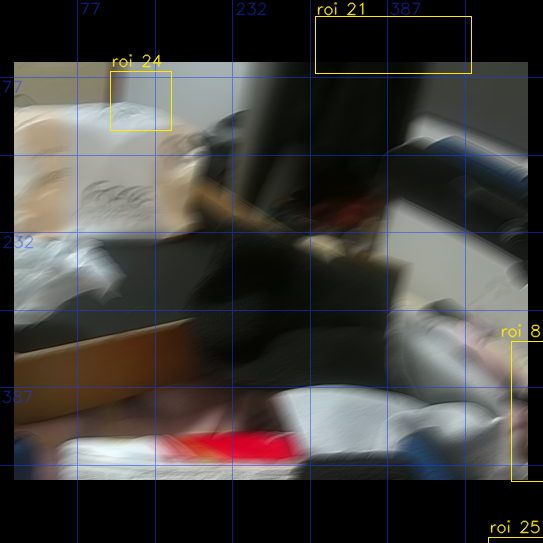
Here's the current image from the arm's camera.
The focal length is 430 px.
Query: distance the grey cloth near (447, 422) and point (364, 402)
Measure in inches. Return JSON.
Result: {"result_in": 1.0}
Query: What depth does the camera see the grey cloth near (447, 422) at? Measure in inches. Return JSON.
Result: {"result_in": 4.1}
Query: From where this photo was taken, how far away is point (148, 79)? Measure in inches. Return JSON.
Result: {"result_in": 87.9}
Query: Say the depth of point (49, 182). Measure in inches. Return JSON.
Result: {"result_in": 8.7}
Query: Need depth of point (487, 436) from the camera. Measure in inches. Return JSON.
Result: {"result_in": 4.0}
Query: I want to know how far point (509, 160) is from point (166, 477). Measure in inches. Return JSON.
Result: {"result_in": 40.2}
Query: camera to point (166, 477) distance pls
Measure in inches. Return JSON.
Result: {"result_in": 3.6}
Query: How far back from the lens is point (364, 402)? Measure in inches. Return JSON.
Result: {"result_in": 4.8}
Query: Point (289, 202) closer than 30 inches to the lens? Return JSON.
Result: {"result": false}
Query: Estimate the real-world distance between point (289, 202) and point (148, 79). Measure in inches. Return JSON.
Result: {"result_in": 52.4}
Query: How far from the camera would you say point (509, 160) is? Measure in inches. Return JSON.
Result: {"result_in": 34.0}
